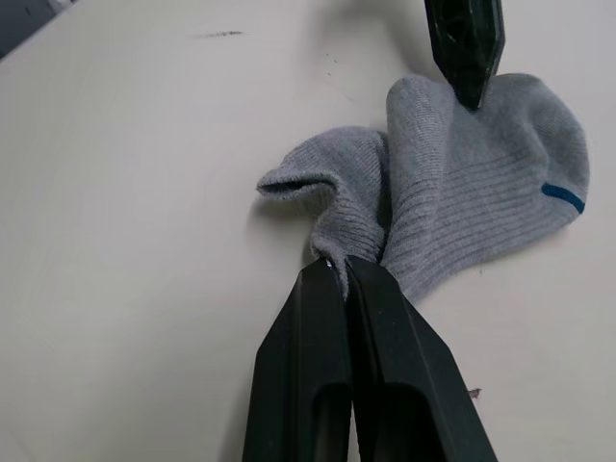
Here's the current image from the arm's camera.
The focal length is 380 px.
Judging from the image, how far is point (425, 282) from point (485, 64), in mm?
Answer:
Close to 99 mm.
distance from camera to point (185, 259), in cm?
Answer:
It's 10 cm away.
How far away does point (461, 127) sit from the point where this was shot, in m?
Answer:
0.14 m.
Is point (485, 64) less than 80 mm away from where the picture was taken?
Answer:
no
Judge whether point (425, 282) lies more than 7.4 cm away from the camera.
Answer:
yes
